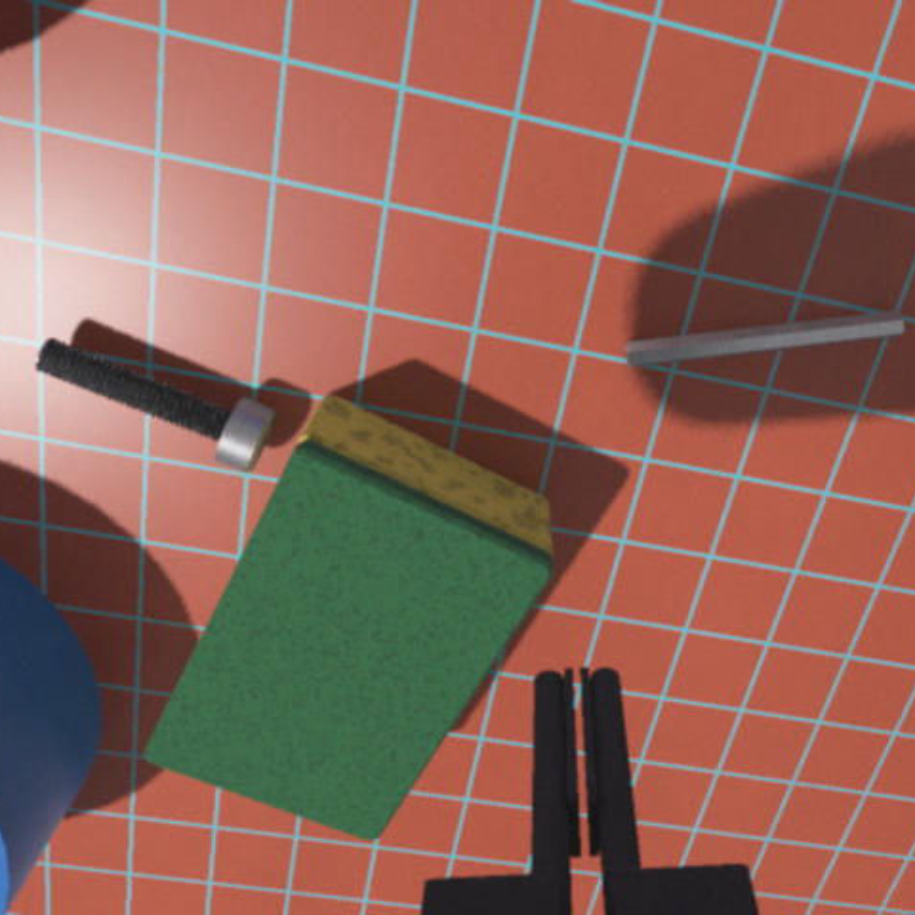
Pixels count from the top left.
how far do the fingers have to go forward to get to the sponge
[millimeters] The sponge is 51 millimetres ahead.
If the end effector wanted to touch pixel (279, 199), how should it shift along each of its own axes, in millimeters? Go 58 millimetres left, 56 millimetres up and 85 millimetres forward.
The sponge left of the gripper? Yes
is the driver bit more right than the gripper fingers Yes
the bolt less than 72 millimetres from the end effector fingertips No
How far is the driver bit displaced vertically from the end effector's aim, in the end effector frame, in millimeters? Move 26 millimetres up.
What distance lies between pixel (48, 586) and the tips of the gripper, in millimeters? Close to 153 millimetres.
